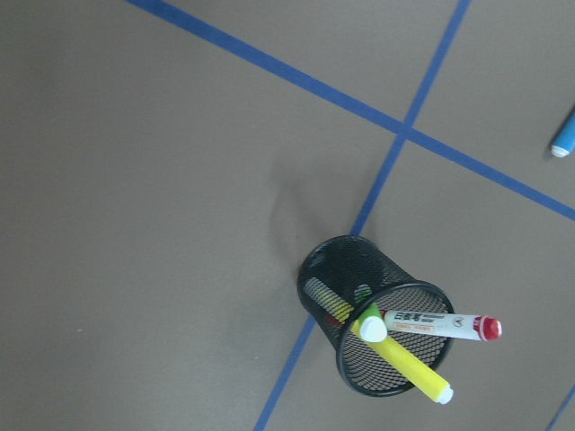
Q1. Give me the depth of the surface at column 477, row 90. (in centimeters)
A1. 34.8 cm.

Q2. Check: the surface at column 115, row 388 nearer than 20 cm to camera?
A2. No.

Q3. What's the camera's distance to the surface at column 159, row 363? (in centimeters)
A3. 34.6 cm.

